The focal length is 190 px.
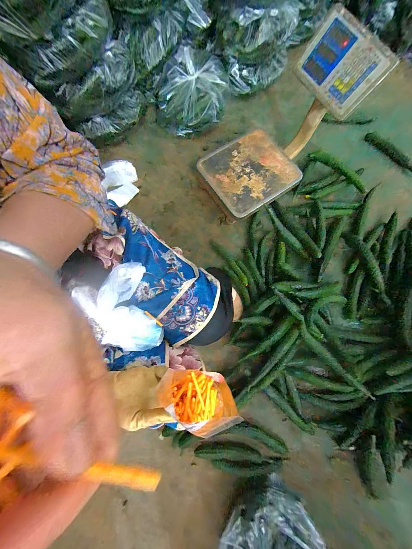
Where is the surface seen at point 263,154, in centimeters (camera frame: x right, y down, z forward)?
(22.5, -47.3, 76.1)

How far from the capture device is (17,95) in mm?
148

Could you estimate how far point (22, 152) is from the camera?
6.14 inches

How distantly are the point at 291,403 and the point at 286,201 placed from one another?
2.416 feet

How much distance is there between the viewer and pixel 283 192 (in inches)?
29.13

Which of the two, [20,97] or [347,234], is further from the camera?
[347,234]

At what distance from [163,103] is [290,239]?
0.759m

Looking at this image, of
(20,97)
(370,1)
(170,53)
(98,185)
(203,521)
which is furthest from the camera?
(370,1)

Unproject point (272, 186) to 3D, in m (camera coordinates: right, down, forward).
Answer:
(0.246, -0.327, 0.718)

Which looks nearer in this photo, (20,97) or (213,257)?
(20,97)

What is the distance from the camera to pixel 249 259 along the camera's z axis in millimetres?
753

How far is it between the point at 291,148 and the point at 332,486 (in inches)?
47.49

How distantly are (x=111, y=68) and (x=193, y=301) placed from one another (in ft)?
2.926

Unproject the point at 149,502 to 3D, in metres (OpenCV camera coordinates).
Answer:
(-0.178, 0.715, 0.606)

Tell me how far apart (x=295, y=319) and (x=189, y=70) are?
1006mm

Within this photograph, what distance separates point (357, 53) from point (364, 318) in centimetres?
77.9

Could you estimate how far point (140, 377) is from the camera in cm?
28.3

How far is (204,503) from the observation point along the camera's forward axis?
1.938 feet

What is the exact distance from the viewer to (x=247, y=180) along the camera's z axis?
73.7 centimetres

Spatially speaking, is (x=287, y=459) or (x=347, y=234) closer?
(x=287, y=459)

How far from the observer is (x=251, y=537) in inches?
19.35

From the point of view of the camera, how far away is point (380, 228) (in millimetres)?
752

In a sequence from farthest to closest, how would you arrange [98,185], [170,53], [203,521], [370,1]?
[370,1] → [170,53] → [203,521] → [98,185]
